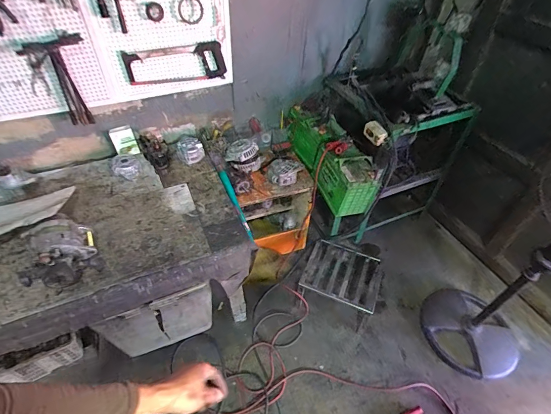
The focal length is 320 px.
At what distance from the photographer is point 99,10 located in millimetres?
1134

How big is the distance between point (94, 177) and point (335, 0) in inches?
53.18

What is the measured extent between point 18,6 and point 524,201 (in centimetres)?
223.6

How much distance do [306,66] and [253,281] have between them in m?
1.141

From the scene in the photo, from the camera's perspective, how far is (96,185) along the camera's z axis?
138.0cm

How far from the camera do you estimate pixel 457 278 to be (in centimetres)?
177.5

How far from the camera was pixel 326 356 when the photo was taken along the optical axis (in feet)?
4.770

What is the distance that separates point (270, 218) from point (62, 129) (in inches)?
42.74

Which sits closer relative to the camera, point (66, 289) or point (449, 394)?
point (66, 289)

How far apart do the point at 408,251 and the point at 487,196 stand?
51.0 cm

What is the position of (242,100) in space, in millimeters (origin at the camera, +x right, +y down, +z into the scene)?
(-170, -546, 1646)

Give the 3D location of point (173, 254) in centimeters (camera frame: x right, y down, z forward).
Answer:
(-35.9, 16.8, 112.6)

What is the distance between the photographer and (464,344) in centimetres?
151.9

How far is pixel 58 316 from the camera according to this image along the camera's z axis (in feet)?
3.242

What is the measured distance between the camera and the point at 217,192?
4.522 feet

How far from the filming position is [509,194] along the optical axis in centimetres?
167.6

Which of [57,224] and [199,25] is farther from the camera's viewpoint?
[199,25]

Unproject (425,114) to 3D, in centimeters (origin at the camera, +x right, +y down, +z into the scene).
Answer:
(66.6, -41.2, 142.5)

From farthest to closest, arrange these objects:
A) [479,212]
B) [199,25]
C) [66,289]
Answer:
[479,212] → [199,25] → [66,289]

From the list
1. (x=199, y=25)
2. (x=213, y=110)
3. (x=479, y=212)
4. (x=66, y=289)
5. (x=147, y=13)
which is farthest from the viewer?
(x=479, y=212)

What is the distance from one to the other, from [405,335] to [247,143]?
117.5cm

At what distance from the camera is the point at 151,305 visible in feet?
3.694

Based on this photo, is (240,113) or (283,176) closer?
(283,176)
